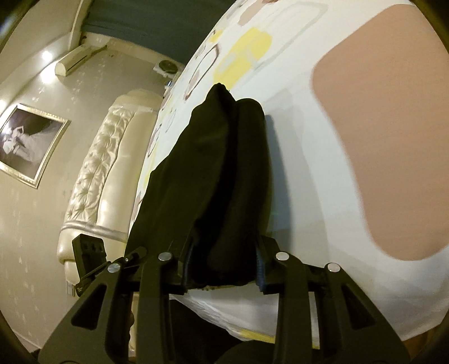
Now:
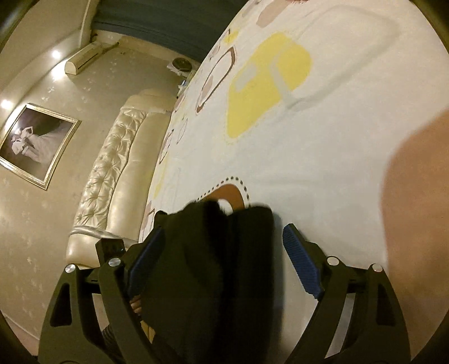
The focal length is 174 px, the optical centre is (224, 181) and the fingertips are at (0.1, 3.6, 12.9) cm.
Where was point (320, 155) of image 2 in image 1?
[273, 84]
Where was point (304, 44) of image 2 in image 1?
[269, 31]
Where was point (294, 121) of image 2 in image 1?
[257, 76]
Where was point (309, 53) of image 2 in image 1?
[271, 35]
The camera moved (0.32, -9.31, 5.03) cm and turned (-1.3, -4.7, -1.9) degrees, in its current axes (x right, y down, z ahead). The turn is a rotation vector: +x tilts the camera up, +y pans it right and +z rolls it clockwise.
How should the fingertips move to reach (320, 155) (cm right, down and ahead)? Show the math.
In image 1: (273, 84)
Lens distortion: too large to triangulate
Depth by eye ≈ 11.3 cm
Right of the camera ≈ 7.1 cm
Down from the camera ≈ -1.9 cm
From the fingertips = (right, down, depth) − fingertips = (7.1, -1.9, 11.3) − (0.1, 3.6, 12.9) = (7.0, -5.5, -1.6) cm
If I closed now, would that point be between the fingertips? no
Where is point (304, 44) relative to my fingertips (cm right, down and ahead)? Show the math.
In image 1: (269, 31)
Lens distortion: too large to triangulate
Depth by eye ≈ 14.8 cm
Right of the camera ≈ 9.9 cm
Down from the camera ≈ -17.3 cm
From the fingertips = (right, down, depth) − fingertips = (9.9, -17.3, 14.8) − (0.1, 3.6, 12.9) = (9.8, -20.9, 1.9) cm
If I closed now, would that point be between the fingertips? no
